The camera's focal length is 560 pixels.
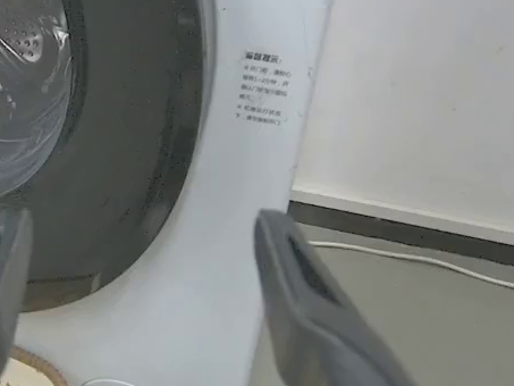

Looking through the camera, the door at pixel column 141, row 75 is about 13.0 inches away.
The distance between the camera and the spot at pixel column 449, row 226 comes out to 40.2 inches.
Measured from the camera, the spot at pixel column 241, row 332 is 18.8 inches away.
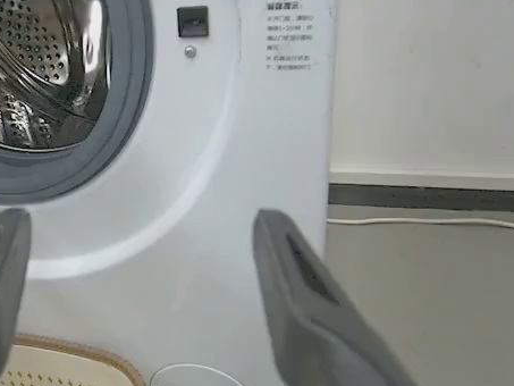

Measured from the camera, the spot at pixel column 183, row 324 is 21.1 inches away.
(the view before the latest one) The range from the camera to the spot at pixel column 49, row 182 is 15.6 inches.
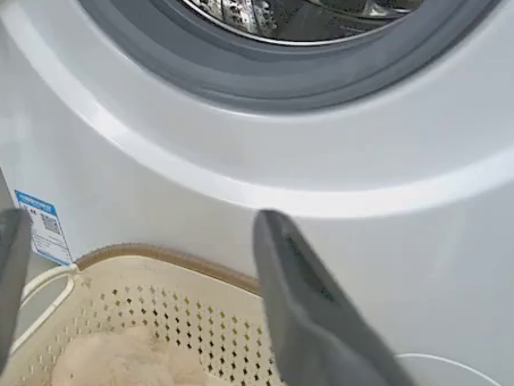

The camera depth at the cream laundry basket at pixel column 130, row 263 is 21.2 inches.
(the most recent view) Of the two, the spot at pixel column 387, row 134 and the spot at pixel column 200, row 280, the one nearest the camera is the spot at pixel column 387, row 134.
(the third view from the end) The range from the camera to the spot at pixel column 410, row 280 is 39.1 inches.
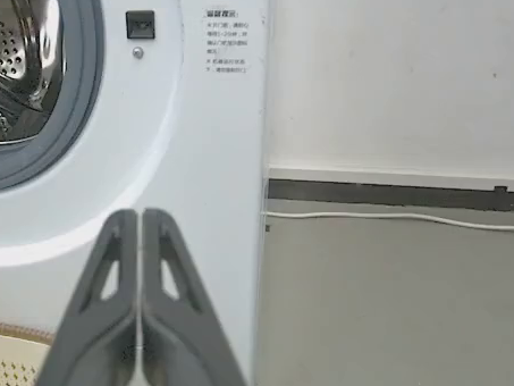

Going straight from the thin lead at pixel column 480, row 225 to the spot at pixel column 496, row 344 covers 11.0 inches.
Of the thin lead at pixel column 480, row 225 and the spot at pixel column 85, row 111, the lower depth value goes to the spot at pixel column 85, row 111.
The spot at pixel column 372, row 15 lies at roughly 36.8 inches from the camera.
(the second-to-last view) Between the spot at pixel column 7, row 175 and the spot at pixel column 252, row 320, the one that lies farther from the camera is the spot at pixel column 7, row 175.
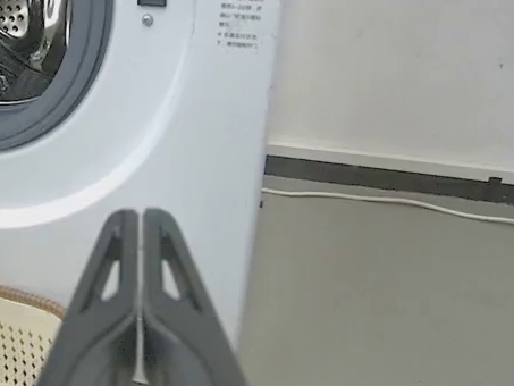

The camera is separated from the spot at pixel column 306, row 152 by 42.6 inches.
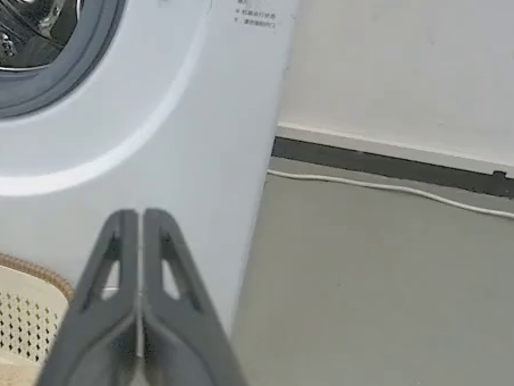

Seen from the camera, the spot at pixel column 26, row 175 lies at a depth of 21.0 inches.
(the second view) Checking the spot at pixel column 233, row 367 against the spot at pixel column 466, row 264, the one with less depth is the spot at pixel column 233, row 367.
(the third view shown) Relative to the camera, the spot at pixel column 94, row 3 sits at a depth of 17.0 inches.
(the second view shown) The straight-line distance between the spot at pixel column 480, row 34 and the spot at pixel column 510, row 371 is 18.7 inches.
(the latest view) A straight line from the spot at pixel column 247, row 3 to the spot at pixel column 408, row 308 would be 23.0 inches long.
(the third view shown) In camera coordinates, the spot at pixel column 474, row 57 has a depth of 13.3 inches.
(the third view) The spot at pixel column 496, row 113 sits 13.8 inches from the camera.
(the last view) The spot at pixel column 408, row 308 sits 33.7 inches from the camera.
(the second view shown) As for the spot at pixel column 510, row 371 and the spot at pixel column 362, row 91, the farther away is the spot at pixel column 362, row 91.
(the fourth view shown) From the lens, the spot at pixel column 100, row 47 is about 17.4 inches away.
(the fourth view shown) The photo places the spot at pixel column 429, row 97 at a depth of 39.4 inches.
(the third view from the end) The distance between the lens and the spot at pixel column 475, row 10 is 36.5 inches.
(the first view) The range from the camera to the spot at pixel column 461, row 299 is 38.3 inches.
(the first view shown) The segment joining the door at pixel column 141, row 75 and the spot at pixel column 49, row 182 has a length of 4.9 inches.
